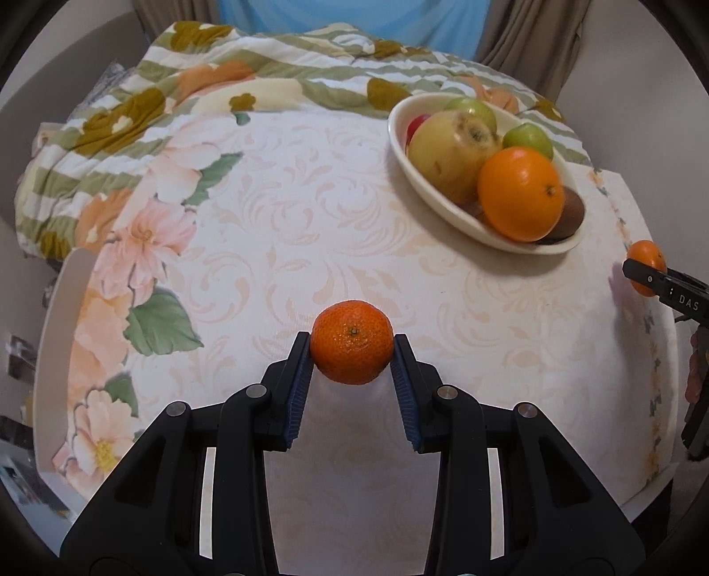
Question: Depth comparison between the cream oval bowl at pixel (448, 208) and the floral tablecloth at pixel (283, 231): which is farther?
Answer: floral tablecloth

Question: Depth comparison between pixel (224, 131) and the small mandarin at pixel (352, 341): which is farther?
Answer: pixel (224, 131)

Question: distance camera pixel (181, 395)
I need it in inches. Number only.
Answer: 5.1

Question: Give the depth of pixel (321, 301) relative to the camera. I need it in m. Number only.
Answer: 0.164

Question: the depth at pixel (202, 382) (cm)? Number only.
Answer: 13.5

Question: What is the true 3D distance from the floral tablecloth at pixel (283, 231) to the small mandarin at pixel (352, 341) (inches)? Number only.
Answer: 4.4

